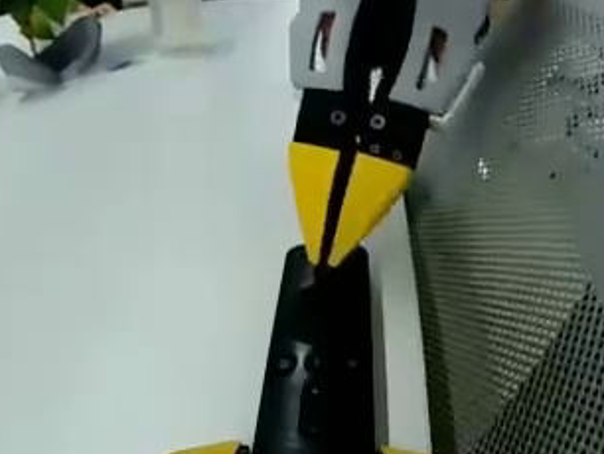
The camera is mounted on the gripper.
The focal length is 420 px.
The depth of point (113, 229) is 23 centimeters.
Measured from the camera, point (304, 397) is 13 centimeters away.
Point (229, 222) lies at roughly 23 centimeters from the camera.
